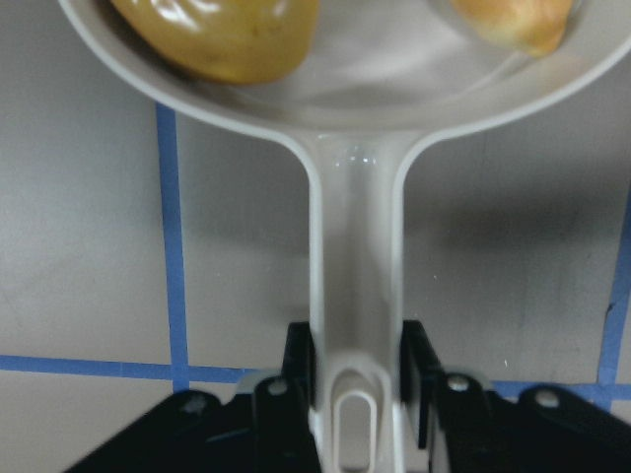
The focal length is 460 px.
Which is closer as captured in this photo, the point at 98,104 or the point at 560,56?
the point at 560,56

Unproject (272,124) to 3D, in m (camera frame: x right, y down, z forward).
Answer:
(-0.019, -0.042, 0.177)

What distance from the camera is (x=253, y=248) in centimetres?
22.9

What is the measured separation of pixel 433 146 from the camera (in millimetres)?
215

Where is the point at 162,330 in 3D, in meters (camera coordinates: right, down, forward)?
(-0.084, 0.050, 0.241)

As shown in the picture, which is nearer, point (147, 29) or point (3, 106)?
point (147, 29)

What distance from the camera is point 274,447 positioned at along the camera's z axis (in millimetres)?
81

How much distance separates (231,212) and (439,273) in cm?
10.7

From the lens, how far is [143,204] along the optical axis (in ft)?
0.74

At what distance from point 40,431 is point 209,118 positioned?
8.48 inches

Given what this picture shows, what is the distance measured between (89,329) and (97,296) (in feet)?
0.07

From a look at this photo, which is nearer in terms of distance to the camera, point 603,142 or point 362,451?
point 362,451

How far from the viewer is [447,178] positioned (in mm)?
218

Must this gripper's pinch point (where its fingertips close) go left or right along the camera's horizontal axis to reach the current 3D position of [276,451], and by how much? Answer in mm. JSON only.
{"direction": "left", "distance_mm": 20}

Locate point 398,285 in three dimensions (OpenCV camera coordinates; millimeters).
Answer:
(25, 17, 154)

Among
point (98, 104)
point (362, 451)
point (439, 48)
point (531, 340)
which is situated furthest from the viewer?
point (531, 340)

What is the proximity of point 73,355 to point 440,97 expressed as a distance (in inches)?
8.96

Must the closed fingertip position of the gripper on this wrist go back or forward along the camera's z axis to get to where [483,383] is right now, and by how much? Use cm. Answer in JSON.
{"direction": "back", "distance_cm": 4.6}

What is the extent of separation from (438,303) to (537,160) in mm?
83

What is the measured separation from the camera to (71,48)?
8.24 inches

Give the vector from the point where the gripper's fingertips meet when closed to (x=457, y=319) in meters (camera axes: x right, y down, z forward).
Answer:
(0.057, 0.004, 0.076)

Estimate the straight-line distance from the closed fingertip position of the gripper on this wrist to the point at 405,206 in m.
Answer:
0.09

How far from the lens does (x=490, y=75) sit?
197 millimetres

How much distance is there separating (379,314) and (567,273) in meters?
0.12

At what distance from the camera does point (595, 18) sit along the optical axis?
17.3cm

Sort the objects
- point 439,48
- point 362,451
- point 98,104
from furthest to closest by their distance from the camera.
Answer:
point 98,104
point 439,48
point 362,451

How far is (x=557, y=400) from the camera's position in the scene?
0.10 m
